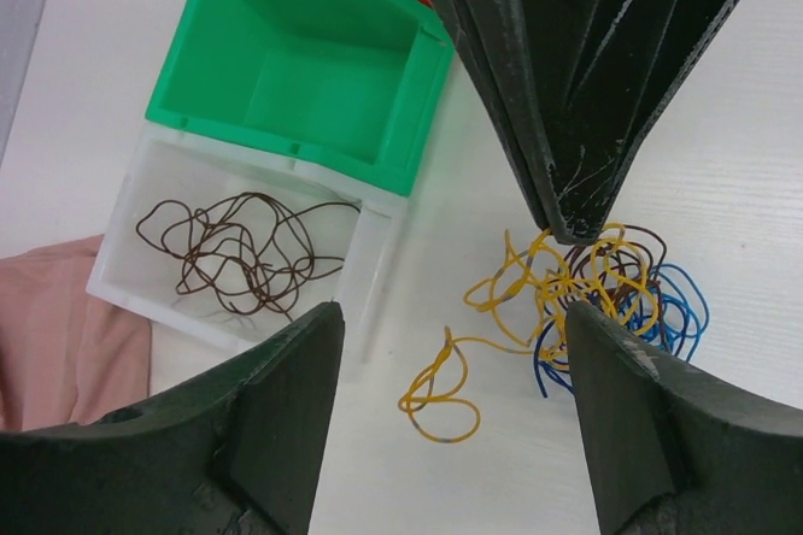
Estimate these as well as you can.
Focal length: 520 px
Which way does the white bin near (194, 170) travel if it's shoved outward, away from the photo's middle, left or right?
left
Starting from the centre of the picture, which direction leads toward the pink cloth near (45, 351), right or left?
left
